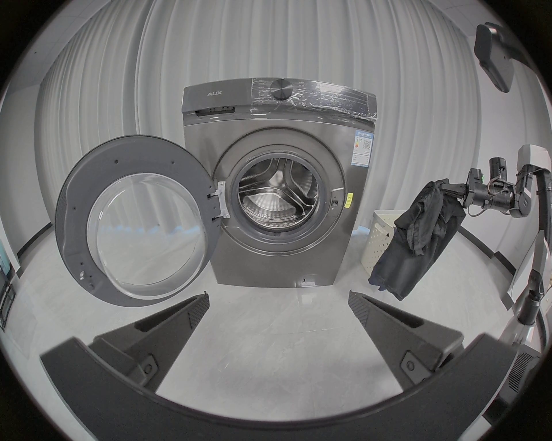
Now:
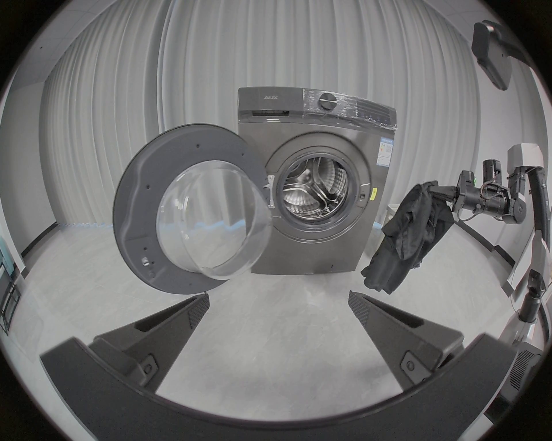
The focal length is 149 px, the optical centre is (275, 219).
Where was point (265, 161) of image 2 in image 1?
[214, 164]
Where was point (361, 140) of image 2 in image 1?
[330, 136]
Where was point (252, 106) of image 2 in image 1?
[196, 105]
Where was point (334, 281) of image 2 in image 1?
[307, 296]
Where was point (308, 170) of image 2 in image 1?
[280, 172]
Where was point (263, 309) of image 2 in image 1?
[224, 323]
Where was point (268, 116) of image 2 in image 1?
[214, 114]
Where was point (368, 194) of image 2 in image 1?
[342, 200]
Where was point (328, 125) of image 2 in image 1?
[286, 119]
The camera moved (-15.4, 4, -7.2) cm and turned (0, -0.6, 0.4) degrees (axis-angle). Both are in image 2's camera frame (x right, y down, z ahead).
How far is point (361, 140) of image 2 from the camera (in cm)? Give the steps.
Same point in image 1: (330, 136)
Lens distortion: too large to triangulate
Depth by eye ≈ 45.9 cm
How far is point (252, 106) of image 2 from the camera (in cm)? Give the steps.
Same point in image 1: (196, 105)
Lens distortion: too large to triangulate
Depth by eye ≈ 40.3 cm
